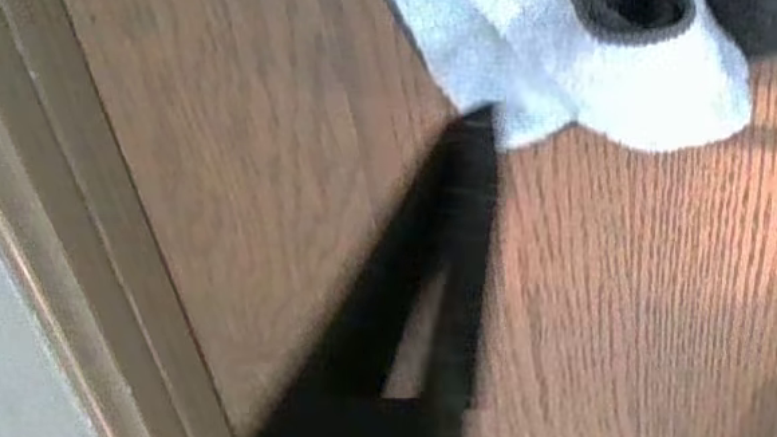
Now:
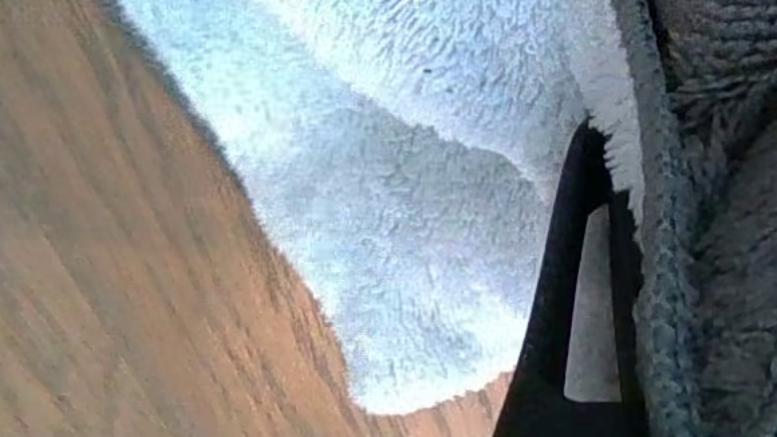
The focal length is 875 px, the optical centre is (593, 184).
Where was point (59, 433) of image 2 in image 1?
[335, 231]
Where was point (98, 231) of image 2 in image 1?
[390, 107]
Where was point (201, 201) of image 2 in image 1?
[439, 92]
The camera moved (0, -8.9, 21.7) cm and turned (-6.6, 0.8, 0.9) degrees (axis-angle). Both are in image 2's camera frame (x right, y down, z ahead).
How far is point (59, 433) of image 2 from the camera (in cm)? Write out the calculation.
Match in image 1: (335, 231)
Lens distortion: small
Without the rotation = (335, 231) rotated by (6.6, -0.8, -0.9) degrees = (322, 134)
Parallax in y = 134 - 433 = -299 px
Pixels from centre = 134 - 184 = -50 px
Depth = (focal length × move down - pixels from centre × move ahead) / parallax = (875 × (-8.9) - (-50) × 21.7) / (-299) = (-7787.5 - (-1085)) / (-299) = -6702.5 / (-299) = 22.4 cm
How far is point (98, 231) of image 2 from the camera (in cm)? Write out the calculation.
Match in image 1: (390, 107)
Lens distortion: small
Without the rotation = (390, 107) rotated by (6.6, -0.8, -0.9) degrees = (372, 7)
Parallax in x = 372 - 98 = 274 px
Pixels from centre = 372 - 593 = -221 px
Depth = (focal length × move right - pixels from centre × move ahead) / parallax = (875 × 0 - (-221) × 21.7) / 274 = (0 - (-4795.7)) / 274 = 4795.7 / 274 = 17.5 cm
